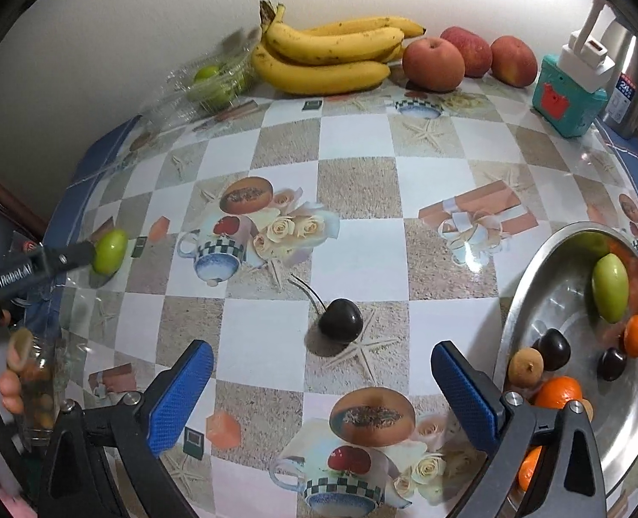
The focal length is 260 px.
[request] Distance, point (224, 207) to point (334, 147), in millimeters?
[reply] About 114 mm, straight-line.
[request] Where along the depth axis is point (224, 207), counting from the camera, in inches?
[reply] It's roughly 8.9 in from the lens.
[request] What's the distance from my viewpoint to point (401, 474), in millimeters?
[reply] About 118 mm.
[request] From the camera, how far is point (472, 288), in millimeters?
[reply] Point (472, 288) sits about 157 mm away.
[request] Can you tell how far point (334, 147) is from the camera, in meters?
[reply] Around 0.225 m.
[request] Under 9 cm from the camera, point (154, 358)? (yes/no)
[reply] no
